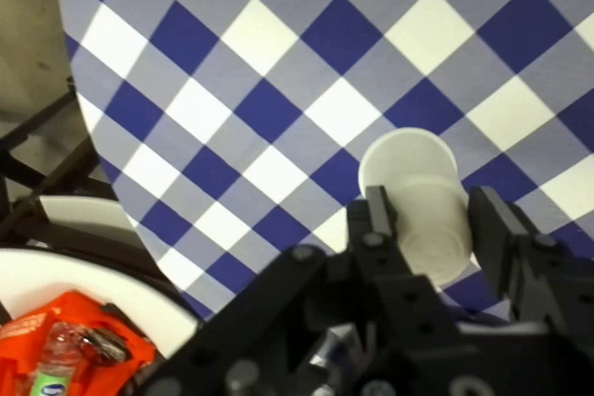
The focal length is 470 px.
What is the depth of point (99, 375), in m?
0.949
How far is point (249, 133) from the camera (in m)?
0.390
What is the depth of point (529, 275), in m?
0.112
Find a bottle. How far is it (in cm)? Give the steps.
Pixel: (60, 355)
Edges: (40, 356), (75, 369)
Apparent size = sqrt((75 - 40)**2 + (369 - 356)**2) = 37 px
Actual size ~ 7.5 cm
Depth = focal length * actual size / apparent size = 470 * 7.5 / 37 = 95.3 cm
